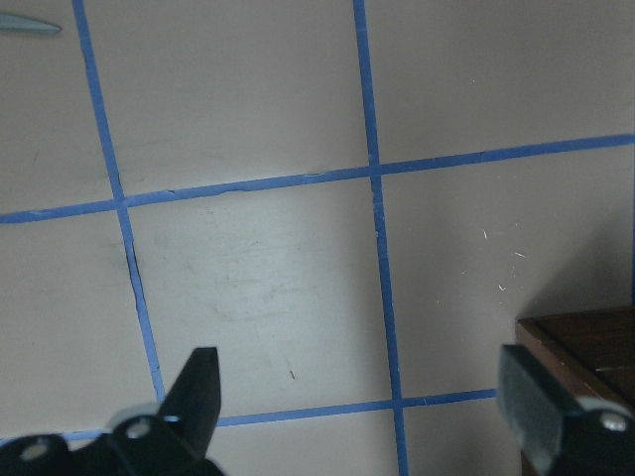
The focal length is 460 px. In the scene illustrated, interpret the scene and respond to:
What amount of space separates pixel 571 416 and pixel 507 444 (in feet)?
1.44

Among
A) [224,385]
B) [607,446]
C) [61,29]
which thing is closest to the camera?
[607,446]

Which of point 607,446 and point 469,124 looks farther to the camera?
point 469,124

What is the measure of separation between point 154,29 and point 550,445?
41.7 centimetres

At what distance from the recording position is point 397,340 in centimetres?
45.6

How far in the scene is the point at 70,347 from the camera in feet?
1.51

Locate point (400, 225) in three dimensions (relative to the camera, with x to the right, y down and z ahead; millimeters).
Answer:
(69, -11, 431)

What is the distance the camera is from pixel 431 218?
42.9 centimetres

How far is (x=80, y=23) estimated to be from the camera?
15.54 inches

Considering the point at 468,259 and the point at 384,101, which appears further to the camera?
the point at 468,259

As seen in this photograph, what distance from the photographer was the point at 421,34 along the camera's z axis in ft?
1.29

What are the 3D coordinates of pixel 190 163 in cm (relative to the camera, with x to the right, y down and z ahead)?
(-12.3, -6.7, 42.0)

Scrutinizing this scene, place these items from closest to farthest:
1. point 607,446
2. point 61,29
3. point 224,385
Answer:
1. point 607,446
2. point 61,29
3. point 224,385

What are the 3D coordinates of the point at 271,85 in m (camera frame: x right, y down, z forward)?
(-0.048, -0.132, 0.405)

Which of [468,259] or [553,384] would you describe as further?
[468,259]

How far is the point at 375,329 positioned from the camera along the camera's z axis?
453 millimetres

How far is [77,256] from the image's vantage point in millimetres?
440

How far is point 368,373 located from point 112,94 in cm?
35.3

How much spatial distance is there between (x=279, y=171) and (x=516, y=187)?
0.708ft

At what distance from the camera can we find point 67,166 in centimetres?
42.2

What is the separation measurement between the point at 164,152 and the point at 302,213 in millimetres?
136

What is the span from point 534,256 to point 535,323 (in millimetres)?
64

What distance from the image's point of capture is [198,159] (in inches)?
16.51
